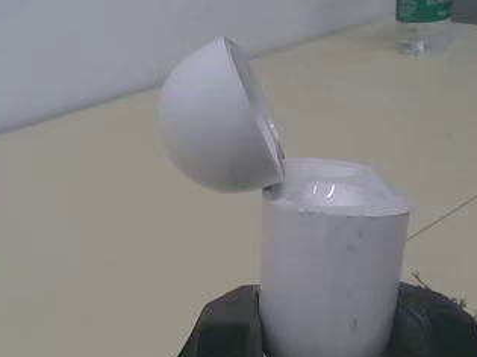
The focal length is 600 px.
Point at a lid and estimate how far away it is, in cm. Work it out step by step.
Pixel: (218, 129)
Edges: (189, 56), (240, 190)
Size in pixels = sqrt((240 - 189)^2 + (190 - 56)^2) = 143 px
True size ≈ 1.9 cm
Depth = focal length * true size / size in pixels = 600 * 1.9 / 143 = 8.0 cm
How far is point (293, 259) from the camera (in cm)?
8.1
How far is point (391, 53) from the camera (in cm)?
69.2
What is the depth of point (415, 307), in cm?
8.1
